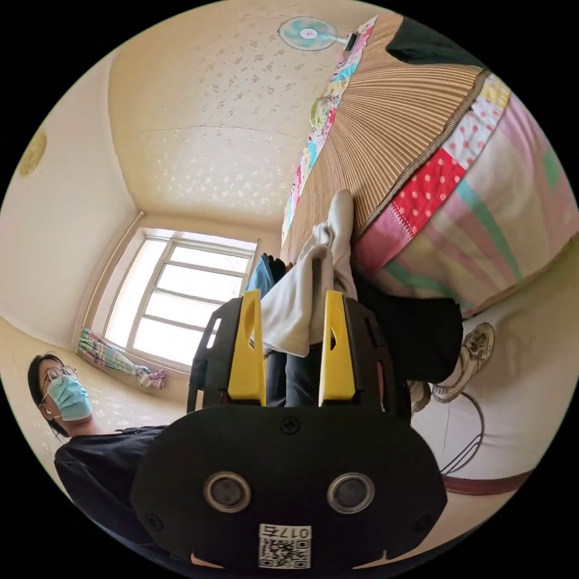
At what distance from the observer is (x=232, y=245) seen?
254.0cm

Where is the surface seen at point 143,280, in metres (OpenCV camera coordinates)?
(-2.331, -0.254, 2.137)

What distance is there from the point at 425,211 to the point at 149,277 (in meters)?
3.149

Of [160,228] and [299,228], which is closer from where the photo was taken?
[299,228]

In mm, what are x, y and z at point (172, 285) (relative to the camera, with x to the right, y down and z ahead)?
(-1764, -167, 2237)

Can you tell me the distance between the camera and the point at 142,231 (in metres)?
2.222

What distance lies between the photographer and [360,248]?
0.297 metres

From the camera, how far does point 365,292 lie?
290 mm

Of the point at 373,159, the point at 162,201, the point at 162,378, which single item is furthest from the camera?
the point at 162,201

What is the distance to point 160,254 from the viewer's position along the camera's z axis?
7.735 feet

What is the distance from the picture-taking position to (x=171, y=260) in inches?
92.80

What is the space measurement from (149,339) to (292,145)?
3031 millimetres

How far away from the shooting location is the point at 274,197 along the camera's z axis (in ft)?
6.763

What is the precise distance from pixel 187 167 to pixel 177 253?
1399mm

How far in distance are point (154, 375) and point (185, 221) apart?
2.355 meters

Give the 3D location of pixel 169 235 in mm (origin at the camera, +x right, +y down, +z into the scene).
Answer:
(-2016, -1045, 2377)

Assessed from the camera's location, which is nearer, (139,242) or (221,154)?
(221,154)

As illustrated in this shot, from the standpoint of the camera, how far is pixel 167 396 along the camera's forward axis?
1.435 metres

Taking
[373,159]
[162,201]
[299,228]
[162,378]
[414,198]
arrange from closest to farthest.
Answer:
[414,198], [373,159], [299,228], [162,378], [162,201]

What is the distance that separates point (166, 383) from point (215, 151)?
2797 millimetres

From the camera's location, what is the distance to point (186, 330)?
6.658ft

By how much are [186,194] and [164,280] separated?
1.360 metres

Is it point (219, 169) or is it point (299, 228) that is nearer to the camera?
point (299, 228)
